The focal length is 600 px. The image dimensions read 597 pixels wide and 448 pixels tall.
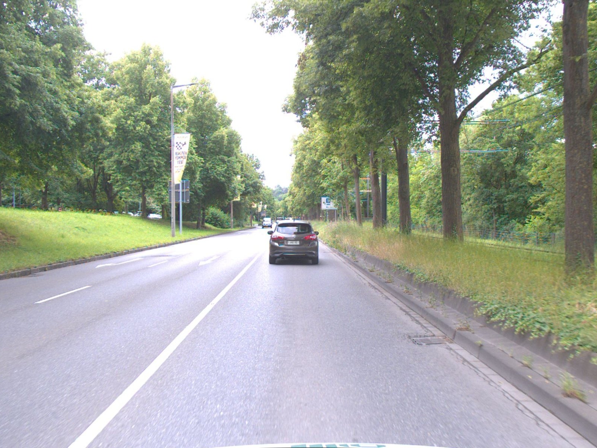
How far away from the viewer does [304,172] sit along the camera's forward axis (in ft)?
209

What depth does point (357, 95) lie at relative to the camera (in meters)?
20.1

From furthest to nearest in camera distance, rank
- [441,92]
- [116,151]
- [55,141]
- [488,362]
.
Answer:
[116,151], [55,141], [441,92], [488,362]

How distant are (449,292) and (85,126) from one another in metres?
21.3

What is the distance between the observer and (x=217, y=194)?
7338cm

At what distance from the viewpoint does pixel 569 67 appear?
10072mm

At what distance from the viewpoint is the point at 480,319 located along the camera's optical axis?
27.3 feet

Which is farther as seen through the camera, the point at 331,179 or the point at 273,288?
the point at 331,179

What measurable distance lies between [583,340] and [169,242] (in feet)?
116

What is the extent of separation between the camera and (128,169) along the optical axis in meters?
57.0

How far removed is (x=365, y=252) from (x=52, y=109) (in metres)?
13.3

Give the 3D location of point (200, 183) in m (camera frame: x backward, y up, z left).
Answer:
(-67.38, 4.33, 10.98)

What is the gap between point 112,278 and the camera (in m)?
16.5

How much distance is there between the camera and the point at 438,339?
26.3 ft

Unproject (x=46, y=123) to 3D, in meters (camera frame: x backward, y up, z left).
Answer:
(-26.27, 4.16, 10.94)

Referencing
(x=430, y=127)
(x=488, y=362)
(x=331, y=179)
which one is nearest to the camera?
(x=488, y=362)

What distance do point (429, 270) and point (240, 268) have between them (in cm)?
832

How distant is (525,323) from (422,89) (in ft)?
42.7

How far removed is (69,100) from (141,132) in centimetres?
3017

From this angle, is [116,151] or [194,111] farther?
[194,111]

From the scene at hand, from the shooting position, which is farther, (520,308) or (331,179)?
(331,179)

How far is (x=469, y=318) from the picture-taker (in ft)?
27.7

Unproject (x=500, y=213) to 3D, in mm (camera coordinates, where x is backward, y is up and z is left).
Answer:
(-55235, 902, -18571)
